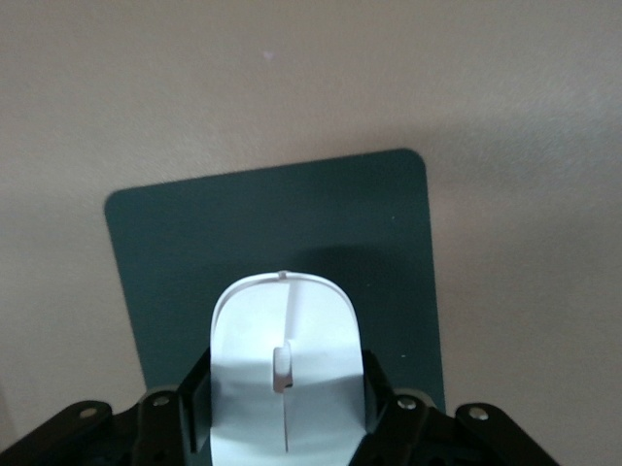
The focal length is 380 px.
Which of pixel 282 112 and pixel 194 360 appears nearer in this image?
pixel 282 112

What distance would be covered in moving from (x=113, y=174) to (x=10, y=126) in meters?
0.057

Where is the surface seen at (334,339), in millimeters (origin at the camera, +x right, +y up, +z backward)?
(8, -38, -139)

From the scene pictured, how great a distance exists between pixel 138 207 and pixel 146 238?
17 millimetres

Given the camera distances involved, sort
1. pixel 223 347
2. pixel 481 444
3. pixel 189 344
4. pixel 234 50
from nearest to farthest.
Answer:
1. pixel 481 444
2. pixel 223 347
3. pixel 234 50
4. pixel 189 344

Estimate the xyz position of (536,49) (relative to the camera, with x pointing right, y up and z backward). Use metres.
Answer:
(0.104, 0.088, -0.173)

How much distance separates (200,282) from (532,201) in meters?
0.174

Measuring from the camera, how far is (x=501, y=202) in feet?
0.612

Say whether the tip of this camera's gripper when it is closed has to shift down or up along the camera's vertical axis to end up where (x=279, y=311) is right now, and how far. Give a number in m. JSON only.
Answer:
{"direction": "up", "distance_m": 0.035}

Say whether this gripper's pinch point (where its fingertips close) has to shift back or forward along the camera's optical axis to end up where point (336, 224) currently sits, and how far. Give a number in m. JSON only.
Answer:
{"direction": "forward", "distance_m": 0.026}

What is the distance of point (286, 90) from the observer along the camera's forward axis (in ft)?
0.593

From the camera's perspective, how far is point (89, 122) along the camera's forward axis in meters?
0.187

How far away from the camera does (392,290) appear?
0.195 m

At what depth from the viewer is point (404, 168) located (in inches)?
7.27

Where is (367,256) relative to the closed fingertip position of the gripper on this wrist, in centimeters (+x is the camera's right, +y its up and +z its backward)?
(3.8, 5.2, -2.8)

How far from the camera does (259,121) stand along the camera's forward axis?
0.184 metres

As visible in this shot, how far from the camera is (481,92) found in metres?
0.178

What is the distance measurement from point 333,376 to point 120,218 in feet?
0.445

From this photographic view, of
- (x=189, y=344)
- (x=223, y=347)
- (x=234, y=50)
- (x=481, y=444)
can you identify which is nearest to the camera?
(x=481, y=444)

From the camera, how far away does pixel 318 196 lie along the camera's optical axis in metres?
0.188

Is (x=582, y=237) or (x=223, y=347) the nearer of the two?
(x=223, y=347)

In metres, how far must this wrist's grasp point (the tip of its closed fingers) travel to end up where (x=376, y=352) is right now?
0.058

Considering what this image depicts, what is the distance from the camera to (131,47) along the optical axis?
180 mm

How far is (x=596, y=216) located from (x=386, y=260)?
106 mm

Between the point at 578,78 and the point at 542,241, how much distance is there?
0.078m

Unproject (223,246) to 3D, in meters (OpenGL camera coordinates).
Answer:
(-0.047, -0.005, -0.195)

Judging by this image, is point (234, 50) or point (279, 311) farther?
point (234, 50)
